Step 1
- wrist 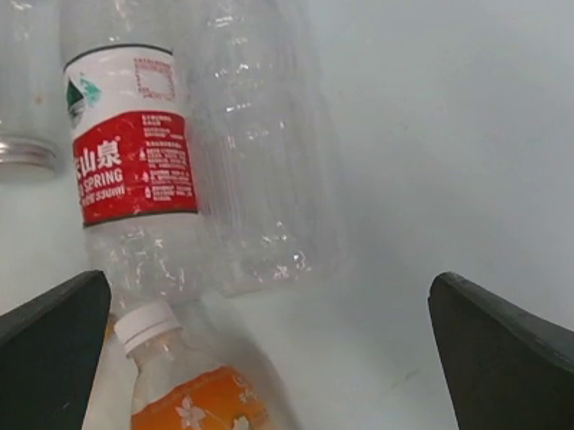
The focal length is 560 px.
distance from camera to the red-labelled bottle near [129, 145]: 26 cm
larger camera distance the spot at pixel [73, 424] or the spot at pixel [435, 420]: The spot at pixel [435, 420]
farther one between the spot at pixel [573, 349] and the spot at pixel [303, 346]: The spot at pixel [303, 346]
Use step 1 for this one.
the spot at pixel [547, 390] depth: 9 cm
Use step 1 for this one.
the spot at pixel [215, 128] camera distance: 26 cm
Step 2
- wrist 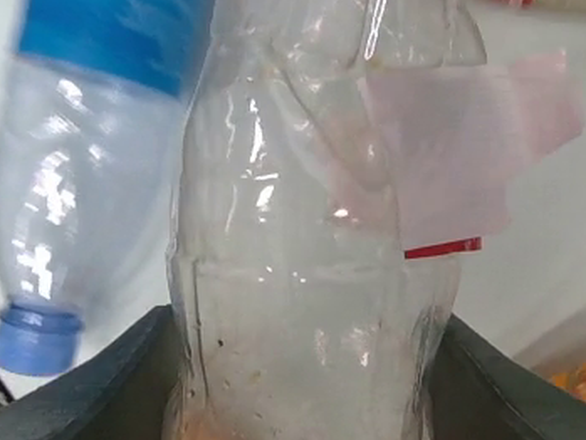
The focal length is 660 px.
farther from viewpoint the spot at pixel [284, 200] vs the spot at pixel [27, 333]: The spot at pixel [27, 333]
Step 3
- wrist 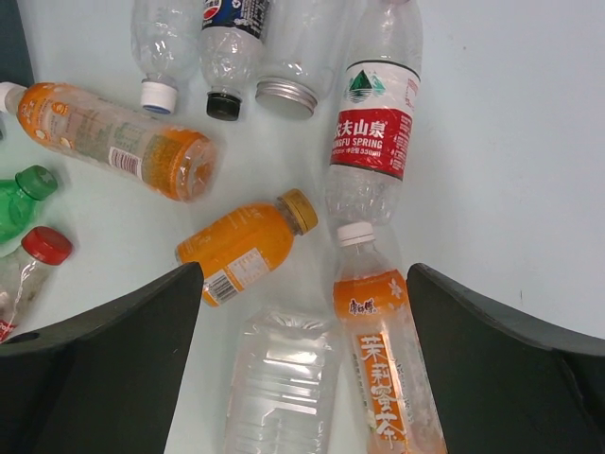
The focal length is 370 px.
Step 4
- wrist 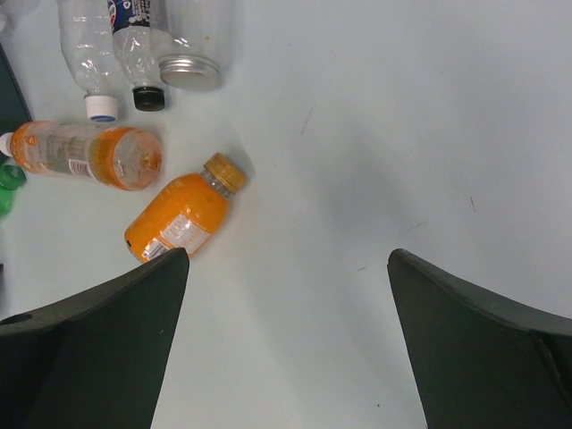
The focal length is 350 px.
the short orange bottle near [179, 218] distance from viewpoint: 30 cm
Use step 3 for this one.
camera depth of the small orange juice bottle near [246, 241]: 29 cm
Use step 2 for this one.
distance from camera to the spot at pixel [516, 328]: 27 cm
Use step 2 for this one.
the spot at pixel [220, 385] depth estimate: 12 cm
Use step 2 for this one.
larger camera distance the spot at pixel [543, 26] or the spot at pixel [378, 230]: The spot at pixel [543, 26]
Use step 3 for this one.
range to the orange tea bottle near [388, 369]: 28 cm
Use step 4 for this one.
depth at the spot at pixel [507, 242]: 26 cm
